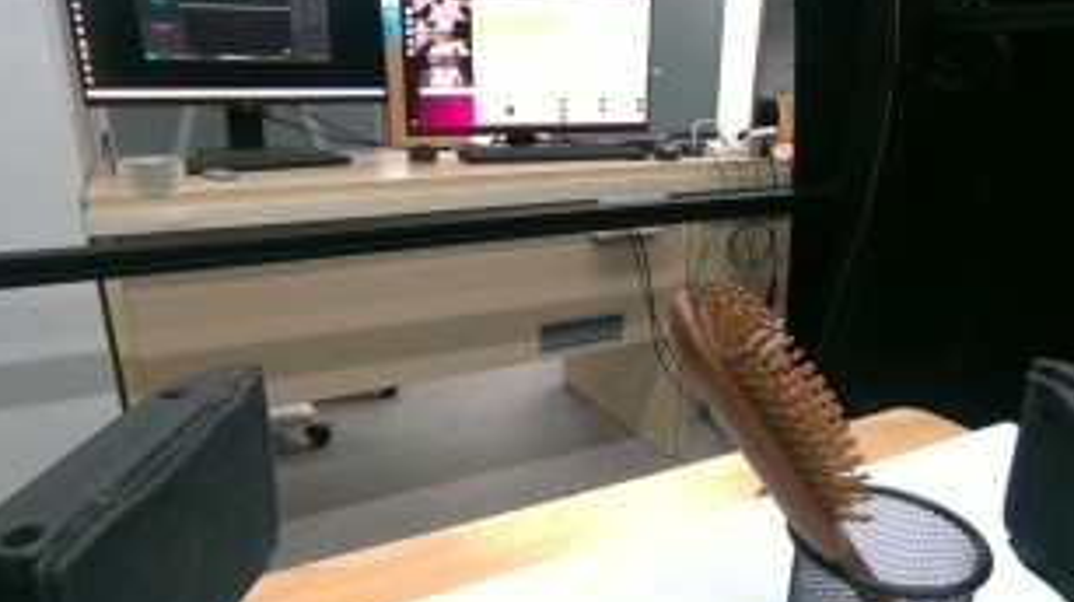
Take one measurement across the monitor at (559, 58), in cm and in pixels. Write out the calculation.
Actual size ≈ 60.0 cm
Opposite edges: (404, 52), (649, 62)
Size in the image = sqrt((649 - 404)^2 + (62 - 52)^2) = 245 px
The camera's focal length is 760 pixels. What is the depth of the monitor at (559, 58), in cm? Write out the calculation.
Depth = focal length * actual size / size in the image = 760 * 60.0 / 245 = 186.1 cm
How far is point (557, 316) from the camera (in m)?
1.676
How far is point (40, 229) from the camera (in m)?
1.167
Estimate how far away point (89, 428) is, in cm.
128.0
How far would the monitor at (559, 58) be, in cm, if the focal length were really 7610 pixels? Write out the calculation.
Depth = focal length * actual size / size in the image = 7610 * 60.0 / 245 = 1863.7 cm
